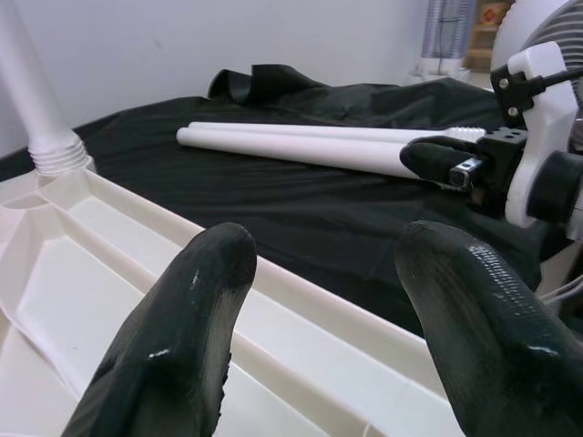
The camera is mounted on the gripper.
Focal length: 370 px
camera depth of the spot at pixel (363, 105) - 61.7 cm
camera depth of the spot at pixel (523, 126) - 24.6 cm
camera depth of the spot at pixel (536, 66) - 22.0 cm
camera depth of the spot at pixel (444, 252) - 7.6 cm
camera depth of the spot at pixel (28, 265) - 27.8 cm
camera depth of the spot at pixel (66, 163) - 36.8 cm
